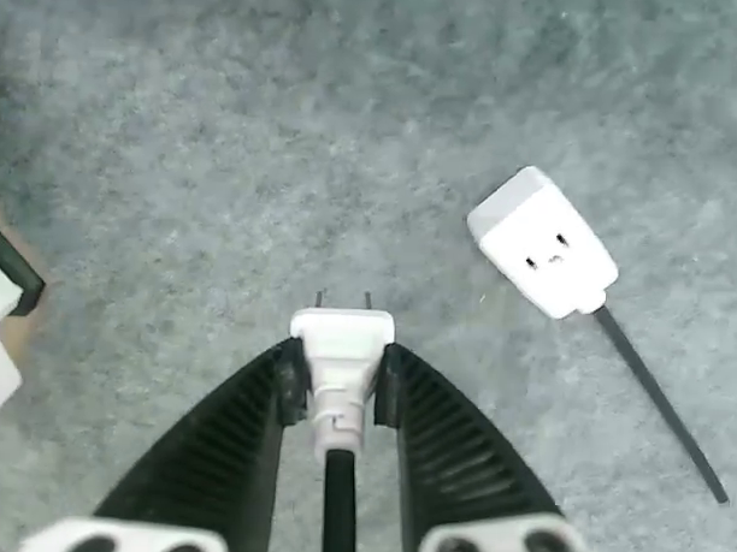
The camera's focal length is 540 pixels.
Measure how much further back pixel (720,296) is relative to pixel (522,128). Roughly 27 mm.
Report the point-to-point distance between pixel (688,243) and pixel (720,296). I'd say 28 mm.
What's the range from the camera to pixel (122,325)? Around 209 mm.
